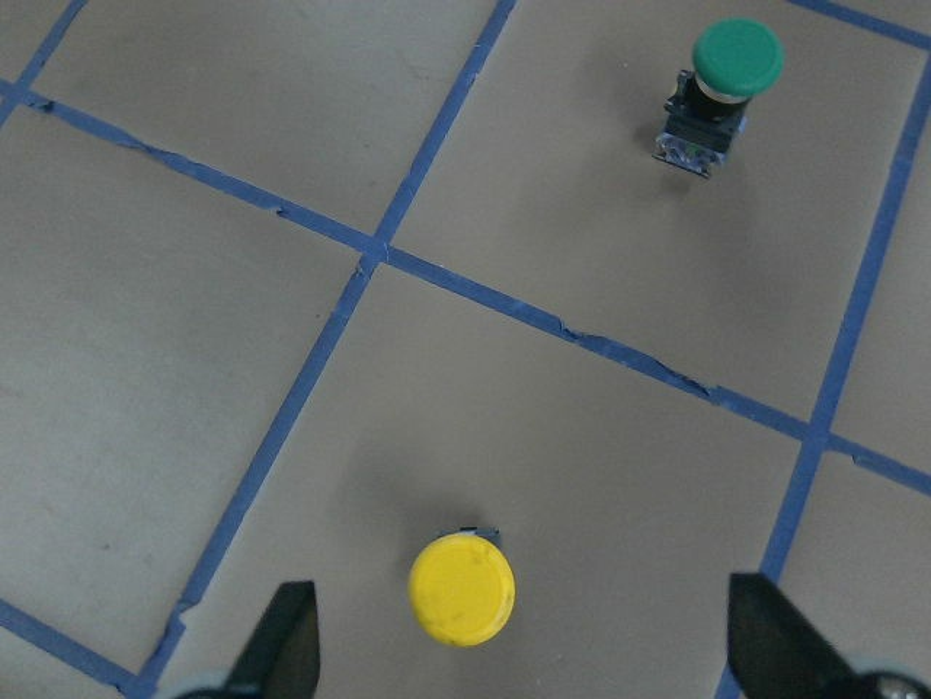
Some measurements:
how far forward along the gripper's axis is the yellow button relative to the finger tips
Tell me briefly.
Something like 7.8 cm.
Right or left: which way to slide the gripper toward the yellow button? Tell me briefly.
Left, judging by the image.
